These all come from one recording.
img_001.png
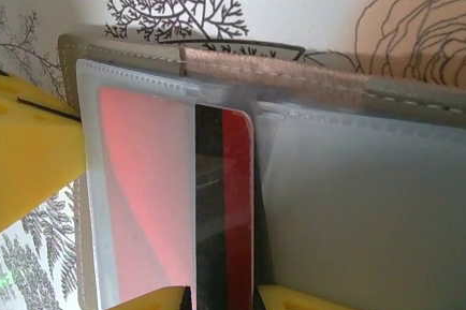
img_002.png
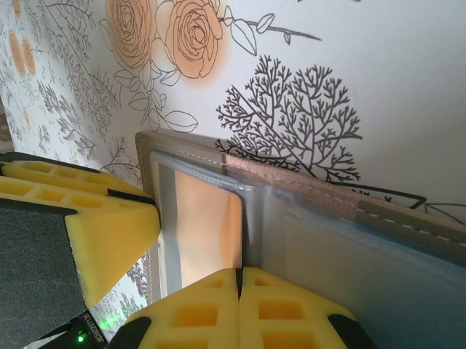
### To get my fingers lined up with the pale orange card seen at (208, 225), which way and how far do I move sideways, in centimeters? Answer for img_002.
left: 1.1

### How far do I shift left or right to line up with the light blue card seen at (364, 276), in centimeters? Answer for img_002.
right: 2.8

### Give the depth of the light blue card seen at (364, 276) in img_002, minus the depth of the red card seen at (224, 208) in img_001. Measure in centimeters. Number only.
-2.5

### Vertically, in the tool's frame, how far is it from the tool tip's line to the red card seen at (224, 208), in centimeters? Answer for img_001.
up: 2.2

